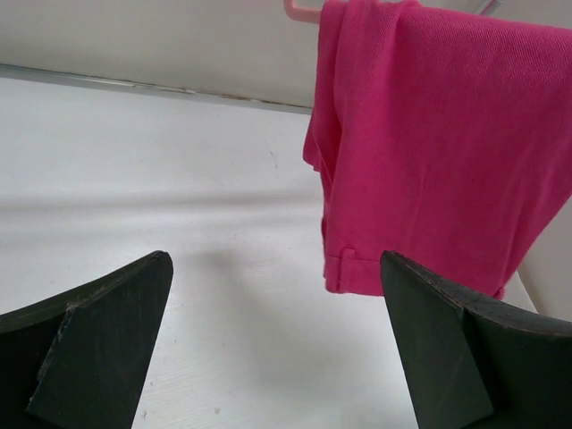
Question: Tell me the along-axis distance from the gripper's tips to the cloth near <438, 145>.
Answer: Approx. 15.7 centimetres

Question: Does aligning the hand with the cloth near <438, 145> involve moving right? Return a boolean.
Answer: True

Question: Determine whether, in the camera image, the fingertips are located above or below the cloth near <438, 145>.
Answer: Below

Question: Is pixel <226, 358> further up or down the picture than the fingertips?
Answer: Down

